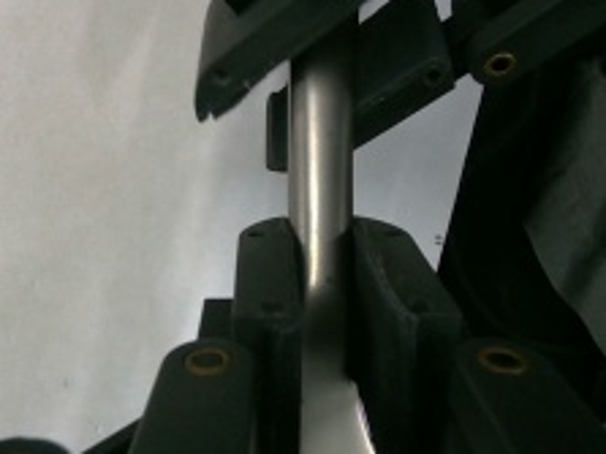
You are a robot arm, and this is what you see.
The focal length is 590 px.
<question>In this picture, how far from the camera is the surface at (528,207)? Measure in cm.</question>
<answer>24.3 centimeters</answer>
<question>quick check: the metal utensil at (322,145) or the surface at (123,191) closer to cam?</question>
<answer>the metal utensil at (322,145)</answer>
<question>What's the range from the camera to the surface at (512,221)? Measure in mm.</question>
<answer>244 millimeters</answer>
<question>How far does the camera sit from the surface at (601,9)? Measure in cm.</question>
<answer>9.8 centimeters</answer>
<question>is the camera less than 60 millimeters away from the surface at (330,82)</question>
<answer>no</answer>
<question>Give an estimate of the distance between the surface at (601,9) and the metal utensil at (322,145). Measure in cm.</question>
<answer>5.2 centimeters</answer>
